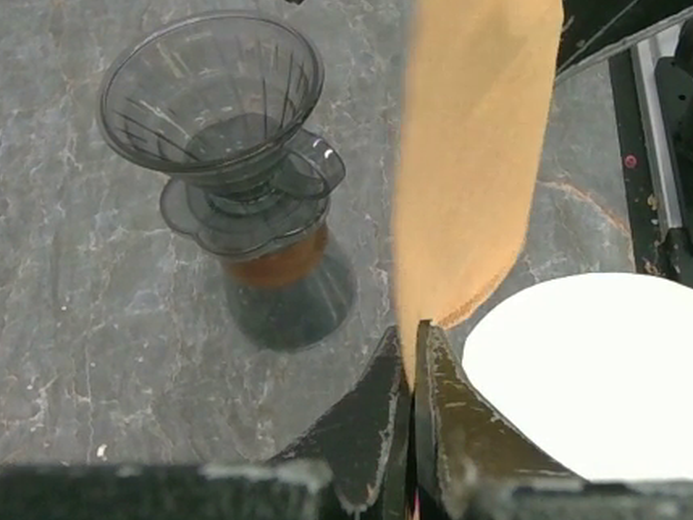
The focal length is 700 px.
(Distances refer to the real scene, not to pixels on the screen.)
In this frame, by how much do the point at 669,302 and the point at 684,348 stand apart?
0.018m

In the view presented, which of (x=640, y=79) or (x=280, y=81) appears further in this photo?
(x=640, y=79)

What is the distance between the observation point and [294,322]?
1.610 feet

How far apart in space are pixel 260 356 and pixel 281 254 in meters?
0.113

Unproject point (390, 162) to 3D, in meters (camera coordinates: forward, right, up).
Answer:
(0.558, 0.036, 0.078)

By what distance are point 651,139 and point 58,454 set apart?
480mm

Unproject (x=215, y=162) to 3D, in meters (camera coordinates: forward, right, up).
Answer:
(0.317, -0.057, 0.043)

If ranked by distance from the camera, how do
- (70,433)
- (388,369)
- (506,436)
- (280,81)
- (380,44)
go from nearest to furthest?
(506,436) < (388,369) < (280,81) < (70,433) < (380,44)

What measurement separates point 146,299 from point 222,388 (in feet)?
0.315

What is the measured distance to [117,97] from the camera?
1.120ft

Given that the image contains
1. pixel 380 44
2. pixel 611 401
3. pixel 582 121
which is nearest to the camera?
pixel 611 401

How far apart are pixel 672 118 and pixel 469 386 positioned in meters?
0.498

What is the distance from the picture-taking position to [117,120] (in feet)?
1.092

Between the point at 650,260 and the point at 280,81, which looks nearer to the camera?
the point at 280,81

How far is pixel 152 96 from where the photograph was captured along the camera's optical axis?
0.353 meters

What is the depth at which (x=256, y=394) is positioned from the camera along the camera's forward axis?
0.470 metres

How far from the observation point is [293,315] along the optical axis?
0.492m

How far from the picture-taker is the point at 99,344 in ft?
1.663

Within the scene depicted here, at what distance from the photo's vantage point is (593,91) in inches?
22.60

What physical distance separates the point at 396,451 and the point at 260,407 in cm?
39.2

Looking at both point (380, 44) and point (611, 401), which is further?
point (380, 44)

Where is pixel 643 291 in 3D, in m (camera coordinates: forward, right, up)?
(0.216, 0.096, -0.010)

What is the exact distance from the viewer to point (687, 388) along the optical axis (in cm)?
19.1
